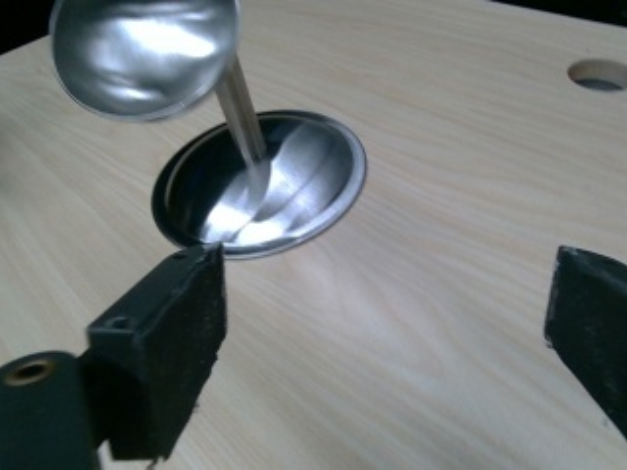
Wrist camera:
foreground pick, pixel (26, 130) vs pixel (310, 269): pixel (310, 269)
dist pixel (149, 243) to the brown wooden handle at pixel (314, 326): brown wooden handle not found
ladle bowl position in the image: (140, 53)
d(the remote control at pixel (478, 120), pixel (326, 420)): remote control not found
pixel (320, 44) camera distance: 0.41m
